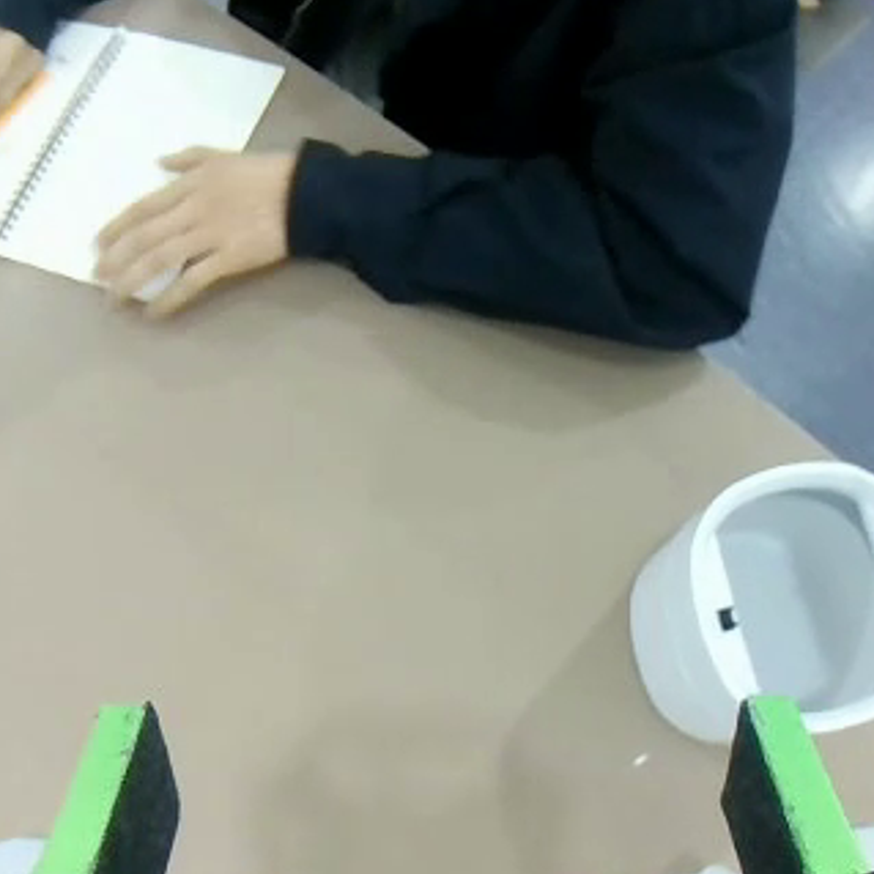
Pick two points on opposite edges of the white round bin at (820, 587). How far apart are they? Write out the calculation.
True span ≈ 13.3 cm
Opposite edges: (769, 473), (844, 728)
Apparent span = sqrt((844 - 769)^2 + (728 - 473)^2) = 266 px
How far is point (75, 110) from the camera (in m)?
0.647
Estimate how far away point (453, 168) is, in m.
0.598
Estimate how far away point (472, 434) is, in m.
0.620
